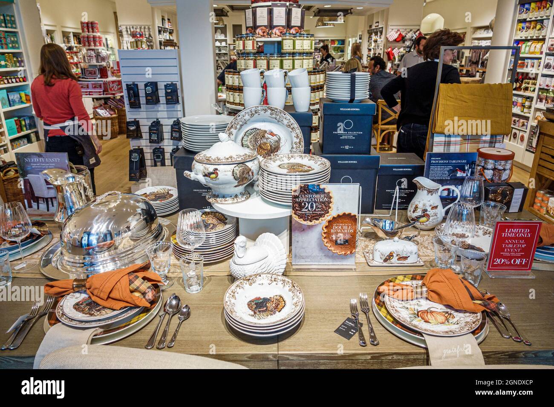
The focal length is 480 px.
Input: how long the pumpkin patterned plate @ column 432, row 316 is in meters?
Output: 0.29
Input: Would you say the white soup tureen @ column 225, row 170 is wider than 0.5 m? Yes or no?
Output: no
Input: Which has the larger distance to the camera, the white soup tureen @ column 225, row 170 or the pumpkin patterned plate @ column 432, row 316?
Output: white soup tureen
